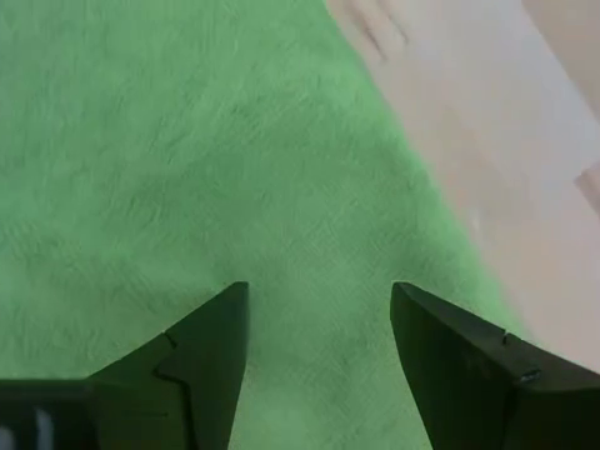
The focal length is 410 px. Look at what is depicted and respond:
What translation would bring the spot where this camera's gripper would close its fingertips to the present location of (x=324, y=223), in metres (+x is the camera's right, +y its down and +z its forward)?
(0.002, -0.020, 0.014)

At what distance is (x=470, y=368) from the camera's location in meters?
0.070

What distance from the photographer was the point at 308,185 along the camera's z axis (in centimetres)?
12.3

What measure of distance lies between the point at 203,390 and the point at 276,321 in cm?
5.6

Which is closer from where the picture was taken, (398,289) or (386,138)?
(398,289)

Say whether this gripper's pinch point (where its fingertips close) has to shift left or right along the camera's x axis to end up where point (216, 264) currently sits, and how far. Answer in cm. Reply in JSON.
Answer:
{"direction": "left", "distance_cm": 3.0}

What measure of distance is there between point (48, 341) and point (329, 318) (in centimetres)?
7.8

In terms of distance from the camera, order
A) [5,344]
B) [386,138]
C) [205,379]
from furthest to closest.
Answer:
[386,138]
[5,344]
[205,379]

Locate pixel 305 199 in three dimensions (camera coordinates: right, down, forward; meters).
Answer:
(0.001, -0.008, 0.123)

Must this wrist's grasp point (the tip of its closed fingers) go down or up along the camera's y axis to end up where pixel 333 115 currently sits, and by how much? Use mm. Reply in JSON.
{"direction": "up", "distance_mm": 53}

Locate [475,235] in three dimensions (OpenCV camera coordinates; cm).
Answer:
(5.7, 0.3, 13.5)

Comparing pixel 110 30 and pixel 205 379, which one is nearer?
pixel 205 379

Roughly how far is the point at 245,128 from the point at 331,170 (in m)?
0.029

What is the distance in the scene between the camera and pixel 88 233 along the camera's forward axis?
0.354 feet

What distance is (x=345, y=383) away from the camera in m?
0.123

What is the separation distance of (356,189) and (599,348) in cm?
10.3

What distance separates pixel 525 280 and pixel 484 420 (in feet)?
0.281

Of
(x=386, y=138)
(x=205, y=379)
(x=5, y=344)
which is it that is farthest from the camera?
(x=386, y=138)

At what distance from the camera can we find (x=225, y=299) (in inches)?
3.54

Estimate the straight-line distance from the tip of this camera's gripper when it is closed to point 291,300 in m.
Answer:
0.014

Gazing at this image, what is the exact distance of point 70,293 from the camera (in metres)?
0.106

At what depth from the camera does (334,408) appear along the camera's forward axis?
12.2 centimetres

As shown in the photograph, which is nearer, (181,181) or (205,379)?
(205,379)

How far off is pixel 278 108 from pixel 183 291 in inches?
2.40

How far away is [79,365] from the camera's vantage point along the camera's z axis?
0.346 feet

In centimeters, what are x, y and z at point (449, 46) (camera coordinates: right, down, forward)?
(4.9, -5.9, 13.6)

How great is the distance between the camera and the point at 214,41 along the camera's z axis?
11.9 centimetres
